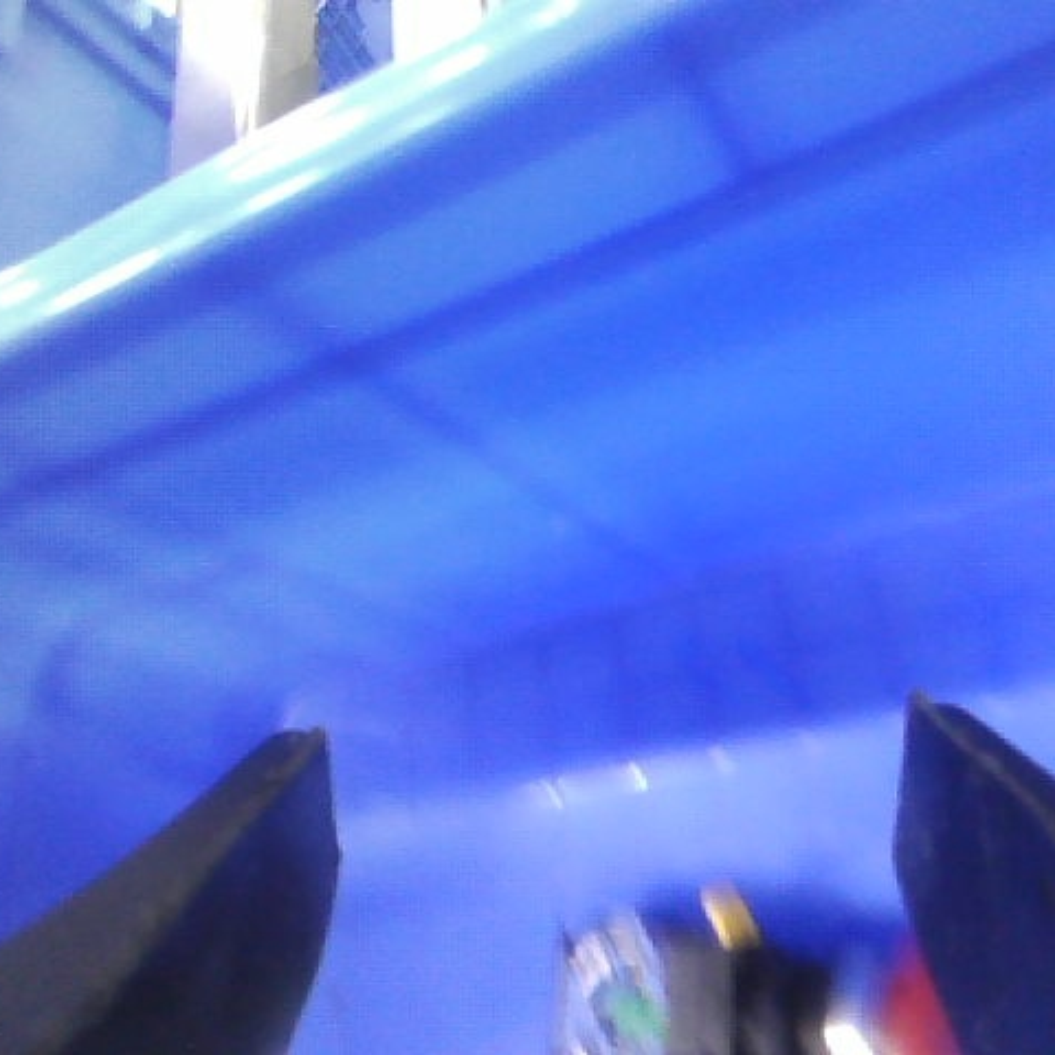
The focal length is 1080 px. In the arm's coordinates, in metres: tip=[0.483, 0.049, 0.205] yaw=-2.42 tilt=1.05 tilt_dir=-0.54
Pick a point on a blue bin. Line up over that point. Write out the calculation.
Blue bin: pixel (651, 385)
Spot straight below the gripper: (920, 998)
Gap right in the picture ≈ -0.008 m
Gap up in the picture ≈ 0.086 m
Picture right, in the arm's axes = (cos(yaw), sin(yaw)) = (cos(-2.42), sin(-2.42)) = (-0.751, -0.661)
Picture up, in the arm's axes = (-sin(yaw), cos(yaw)) = (0.661, -0.751)
Move = gap right × picture right + gap up × picture up = -0.008 × (-0.751, -0.661) + 0.086 × (0.661, -0.751) = (0.063, -0.059) m
New position = tip + move = (0.483, 0.049) + (0.063, -0.059) = (0.546, -0.010) m
Distance to move = √(0.063² + (-0.059)²) = 0.086 m
Lined up to begin with (within 0.02 m)? 0.086 ≥ 0.02, so no
